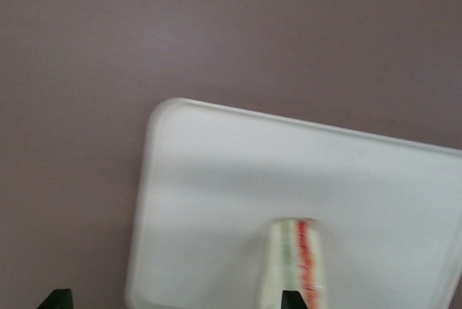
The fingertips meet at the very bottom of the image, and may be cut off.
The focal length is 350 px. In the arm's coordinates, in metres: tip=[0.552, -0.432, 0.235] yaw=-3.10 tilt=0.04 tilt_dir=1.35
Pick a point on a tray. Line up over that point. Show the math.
Tray: at (213, 187)
Where the gripper would land: (196, 185)
Offset right in the image ≈ 0.019 m
Offset up in the image ≈ -0.002 m
Image right, in the arm's axes = (cos(yaw), sin(yaw)) = (cos(-3.10), sin(-3.10)) = (-0.999, -0.042)
Image up, in the arm's axes = (-sin(yaw), cos(yaw)) = (0.042, -0.999)
Move = offset right × image right + offset up × image up = 0.019 × (-0.999, -0.042) + (-0.002) × (0.042, -0.999) = (-0.019, 0.001) m
Target = tip + move = (0.552, -0.432) + (-0.019, 0.001) = (0.533, -0.431) m
Distance to move = √((-0.019)² + 0.001²) = 0.019 m
Lined up before the move (within 0.02 m)? 0.019 < 0.02, so yes
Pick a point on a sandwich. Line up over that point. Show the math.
Sandwich: at (298, 259)
Where the gripper would land: (196, 185)
Offset right in the image ≈ 0.118 m
Offset up in the image ≈ -0.087 m
Image right, in the arm's axes = (cos(yaw), sin(yaw)) = (cos(-3.10), sin(-3.10)) = (-0.999, -0.042)
Image up, in the arm's axes = (-sin(yaw), cos(yaw)) = (0.042, -0.999)
Move = offset right × image right + offset up × image up = 0.118 × (-0.999, -0.042) + (-0.087) × (0.042, -0.999) = (-0.122, 0.082) m
Target = tip + move = (0.552, -0.432) + (-0.122, 0.082) = (0.430, -0.350) m
Distance to move = √((-0.122)² + 0.082²) = 0.147 m
Lined up before the move (within 0.02 m)? 0.147 ≥ 0.02, so no
